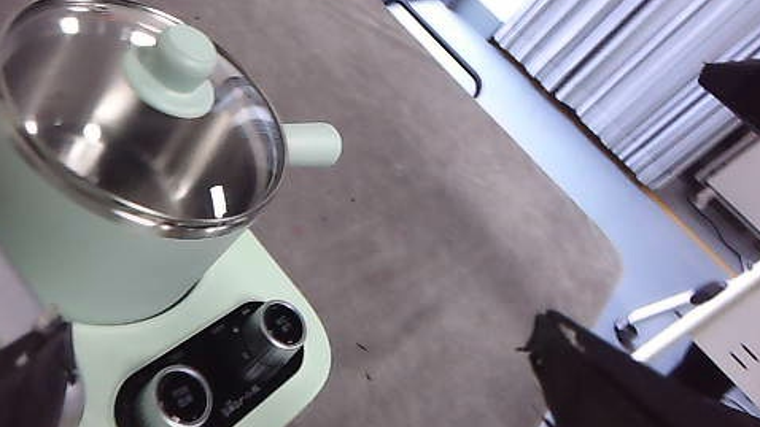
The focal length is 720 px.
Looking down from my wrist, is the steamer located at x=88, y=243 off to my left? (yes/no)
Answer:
Yes
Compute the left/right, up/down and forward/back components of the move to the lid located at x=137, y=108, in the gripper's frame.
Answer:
Left by 8.2 cm, down by 2.6 cm, forward by 23.1 cm
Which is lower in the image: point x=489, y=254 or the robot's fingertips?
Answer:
The robot's fingertips
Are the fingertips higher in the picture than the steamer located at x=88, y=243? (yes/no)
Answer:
No
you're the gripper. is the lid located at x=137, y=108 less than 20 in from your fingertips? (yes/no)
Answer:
Yes
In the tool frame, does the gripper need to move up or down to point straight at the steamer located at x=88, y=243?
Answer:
Down
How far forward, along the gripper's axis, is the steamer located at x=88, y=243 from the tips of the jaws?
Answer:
18.9 cm
